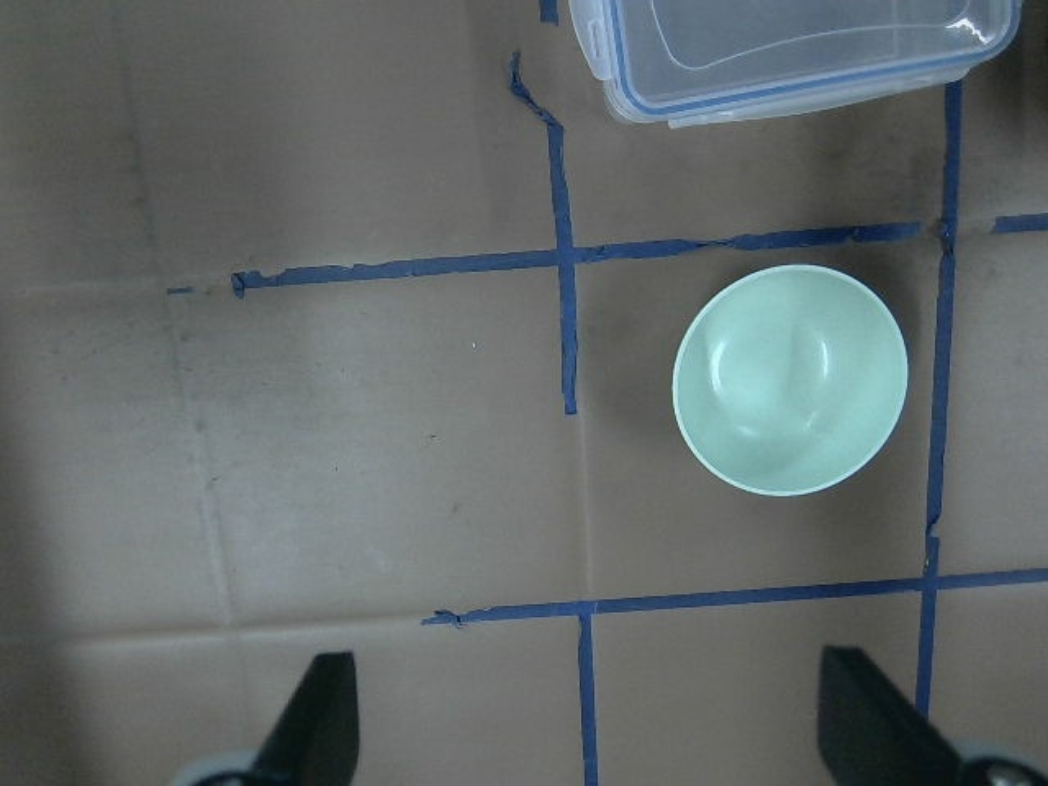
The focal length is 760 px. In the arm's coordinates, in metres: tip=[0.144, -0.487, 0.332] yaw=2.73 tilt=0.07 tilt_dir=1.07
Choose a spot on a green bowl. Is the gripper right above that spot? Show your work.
Green bowl: pixel (791, 369)
Going straight down, the gripper lands at: (550, 400)
Offset right in the image ≈ 0.154 m
Offset up in the image ≈ 0.019 m
Image right, in the arm's axes = (cos(yaw), sin(yaw)) = (cos(2.73), sin(2.73)) = (-0.916, 0.400)
Image up, in the arm's axes = (-sin(yaw), cos(yaw)) = (-0.400, -0.916)
Move = offset right × image right + offset up × image up = 0.154 × (-0.916, 0.400) + 0.019 × (-0.400, -0.916) = (-0.149, 0.044) m
Goal = tip + move = (0.144, -0.487) + (-0.149, 0.044) = (-0.005, -0.443) m
Distance to move = √((-0.149)² + 0.044²) = 0.155 m
Lined up (within 0.02 m)? 0.155 ≥ 0.02, so no
